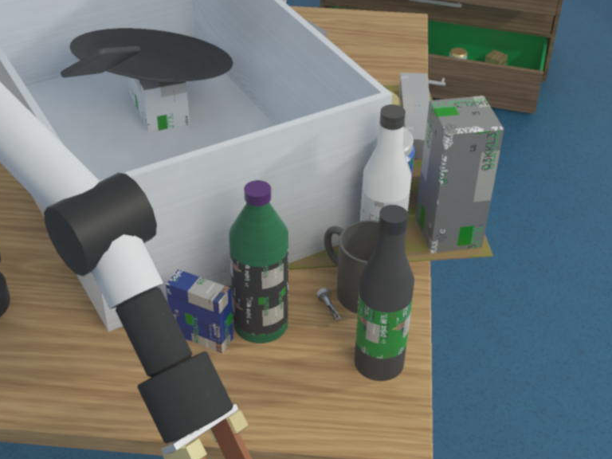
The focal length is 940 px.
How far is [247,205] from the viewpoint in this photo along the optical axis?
1.036 meters

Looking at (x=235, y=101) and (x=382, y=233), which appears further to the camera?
(x=235, y=101)

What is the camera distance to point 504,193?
8.529 ft

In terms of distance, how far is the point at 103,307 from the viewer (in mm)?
1125

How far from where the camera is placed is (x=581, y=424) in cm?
199.9

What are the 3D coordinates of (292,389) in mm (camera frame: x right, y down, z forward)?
(-16, 186, 1088)

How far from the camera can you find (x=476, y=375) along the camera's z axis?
2097 mm

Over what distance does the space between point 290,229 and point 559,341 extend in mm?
1174

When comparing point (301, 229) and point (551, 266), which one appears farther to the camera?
point (551, 266)

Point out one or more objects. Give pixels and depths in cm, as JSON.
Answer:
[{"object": "bolt", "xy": [325, 298], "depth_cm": 118.3}, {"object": "bottle", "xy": [259, 268], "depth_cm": 105.9}, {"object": "box", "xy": [415, 107], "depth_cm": 147.3}, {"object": "phone", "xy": [100, 61], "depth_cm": 121.7}]

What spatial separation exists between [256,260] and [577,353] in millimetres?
1318

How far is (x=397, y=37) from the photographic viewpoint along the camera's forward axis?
1.719 metres

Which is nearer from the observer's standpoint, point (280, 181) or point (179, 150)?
point (280, 181)

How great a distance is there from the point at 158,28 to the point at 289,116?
0.354m

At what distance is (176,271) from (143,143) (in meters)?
0.395

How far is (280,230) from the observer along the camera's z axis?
105.2 cm

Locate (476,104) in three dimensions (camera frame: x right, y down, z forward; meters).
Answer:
(0.216, -0.159, 1.190)

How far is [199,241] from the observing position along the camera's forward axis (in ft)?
3.737
